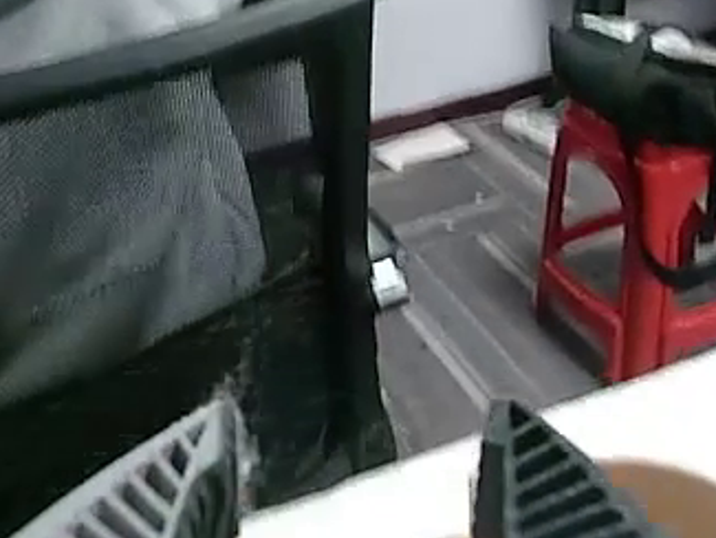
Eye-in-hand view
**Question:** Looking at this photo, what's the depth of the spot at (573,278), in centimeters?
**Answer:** about 171.4 cm

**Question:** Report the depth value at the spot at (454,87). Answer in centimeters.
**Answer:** about 245.6 cm

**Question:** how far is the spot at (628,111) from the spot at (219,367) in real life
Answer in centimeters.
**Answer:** about 86.7 cm

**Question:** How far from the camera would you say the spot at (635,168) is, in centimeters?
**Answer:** about 147.9 cm

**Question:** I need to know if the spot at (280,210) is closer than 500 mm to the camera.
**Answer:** nope

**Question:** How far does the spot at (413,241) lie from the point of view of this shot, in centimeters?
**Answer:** about 207.8 cm

